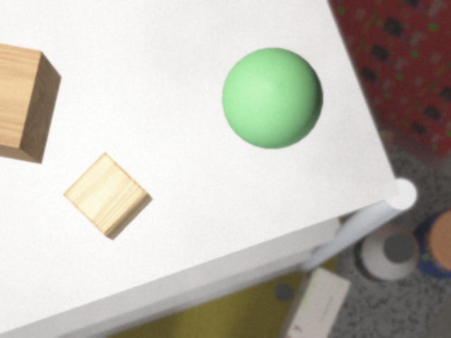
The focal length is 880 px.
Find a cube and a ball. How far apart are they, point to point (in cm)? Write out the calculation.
Cube: at (108, 196), depth ≈ 36.0 cm
Ball: at (272, 98), depth ≈ 34.8 cm
Offset in the image plane ≈ 7.8 cm
Depth offset = 36.0 − 34.8 = 1.2 cm
Distance = √(offset in the image plane² + depth offset²) = √(7.8² + 1.2²) = 7.9 cm
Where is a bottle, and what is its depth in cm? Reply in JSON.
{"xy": [385, 254], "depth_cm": 87.8}
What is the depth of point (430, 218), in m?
0.960
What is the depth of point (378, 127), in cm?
201.9
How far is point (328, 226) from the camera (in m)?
0.600
